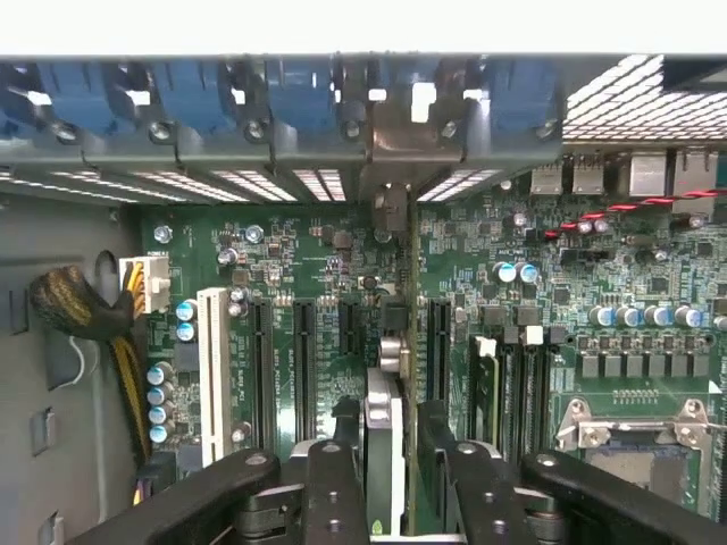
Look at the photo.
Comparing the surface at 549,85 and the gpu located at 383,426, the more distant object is the gpu located at 383,426.
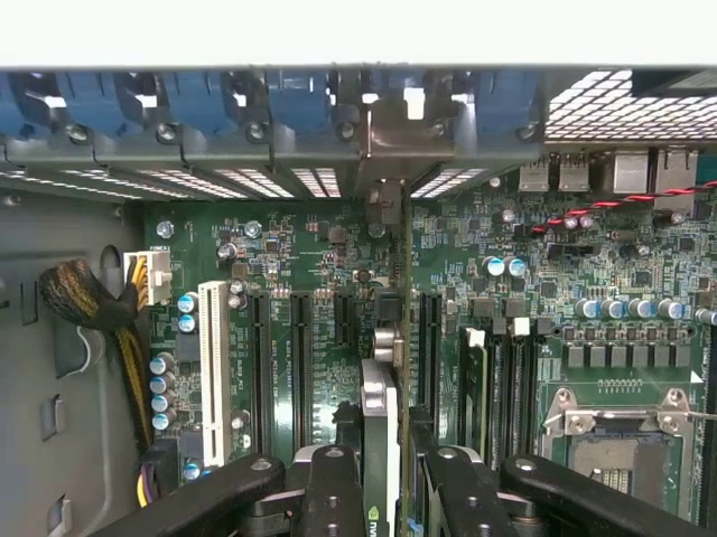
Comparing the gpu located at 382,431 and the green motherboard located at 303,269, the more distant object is the green motherboard.
